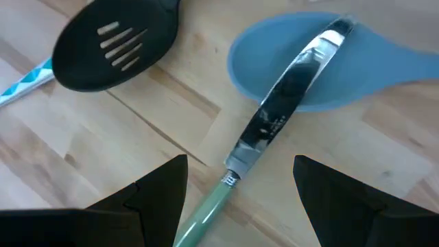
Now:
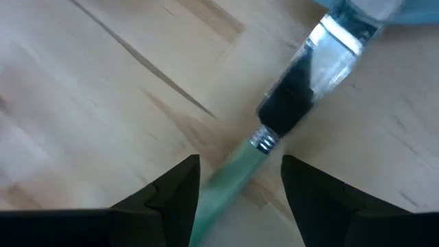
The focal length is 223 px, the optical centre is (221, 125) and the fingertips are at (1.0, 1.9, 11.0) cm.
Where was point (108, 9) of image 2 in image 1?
[137, 102]
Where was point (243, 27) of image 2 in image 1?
[220, 109]
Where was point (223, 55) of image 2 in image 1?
[208, 126]
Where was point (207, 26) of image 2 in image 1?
[198, 109]
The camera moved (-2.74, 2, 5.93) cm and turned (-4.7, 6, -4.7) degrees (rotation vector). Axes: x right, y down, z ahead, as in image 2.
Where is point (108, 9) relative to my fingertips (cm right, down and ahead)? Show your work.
Match in image 1: (137, 102)
Lens distortion: small
Corrected for the turn = (137, 102) rotated by (4.7, -6, 4.7) degrees = (111, 74)
Shift in y = 74 - 9 = 65 px
Pixels from centre = 74 - 125 = -51 px
Depth = (focal length * move down - pixels from centre * move ahead) / shift = (223 * 2 - (-51) * 5.93) / 65 = (446 - (-302.43)) / 65 = 748.43 / 65 = 11.5 cm
Right of the camera = (x - centre x) * depth / focal length = (108 - 221) * 11.5 / 223 = -5.8 cm
Down from the camera = (y - centre y) * depth / focal length = (9 - 125) * 11.5 / 223 = -6.0 cm
From the fingertips = (right, down, depth) - fingertips = (-5.8, -6.0, 11.5) - (1.0, 1.9, 11.0) = (-6.8, -7.9, 0.5) cm
Is that point where the fingertips would close? no
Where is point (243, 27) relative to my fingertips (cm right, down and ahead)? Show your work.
Match in image 1: (220, 109)
Lens distortion: small
Corrected for the turn = (220, 109) rotated by (4.7, -6, 4.7) degrees = (199, 89)
Shift in y = 89 - 27 = 62 px
Pixels from centre = 89 - 125 = -36 px
Depth = (focal length * move down - pixels from centre * move ahead) / shift = (223 * 2 - (-36) * 5.93) / 62 = (446 - (-213.48)) / 62 = 659.48 / 62 = 10.6 cm
Right of the camera = (x - centre x) * depth / focal length = (243 - 221) * 10.6 / 223 = 1.0 cm
Down from the camera = (y - centre y) * depth / focal length = (27 - 125) * 10.6 / 223 = -4.7 cm
From the fingertips = (right, down, depth) - fingertips = (1.0, -4.7, 10.6) - (1.0, 1.9, 11.0) = (0.0, -6.6, -0.4) cm
Is that point where the fingertips would close? no
